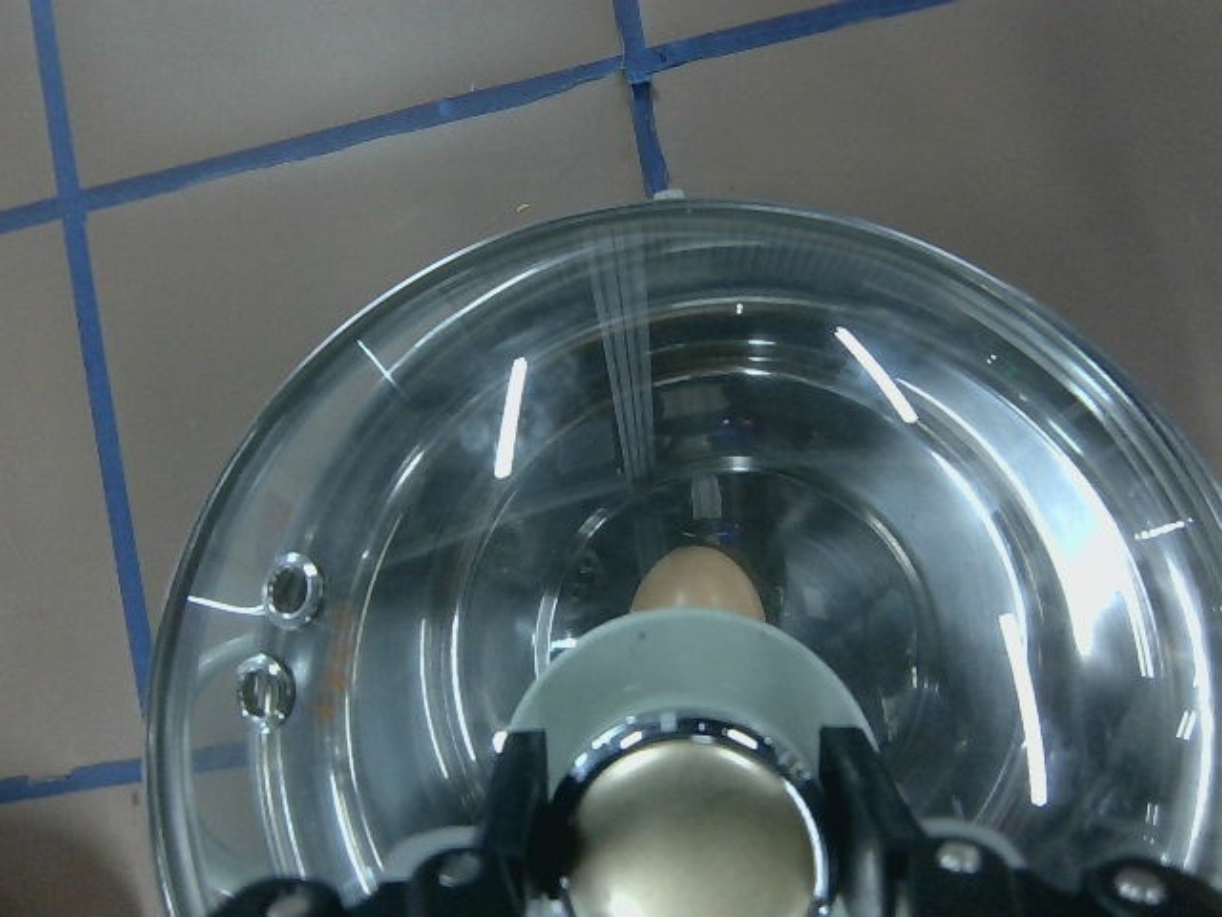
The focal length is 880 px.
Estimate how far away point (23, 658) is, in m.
0.370
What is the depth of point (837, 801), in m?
0.140
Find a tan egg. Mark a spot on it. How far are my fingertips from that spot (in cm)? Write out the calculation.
Where the fingertips would meet: pixel (682, 784), depth ~ 16.0 cm
Tan egg: pixel (694, 577), depth ~ 25.8 cm
Ahead = object depth - fingertip depth = 25.8 - 16.0 = 9.8 cm
Right of the fingertips ~ 1.0 cm
Down from the fingertips ~ -2.3 cm
Total distance = sqrt(ahead**2 + right**2 + down**2) = sqrt(9.8**2 + 1.0**2 + (-2.3)**2) = 10.1 cm
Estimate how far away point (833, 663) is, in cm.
28.3
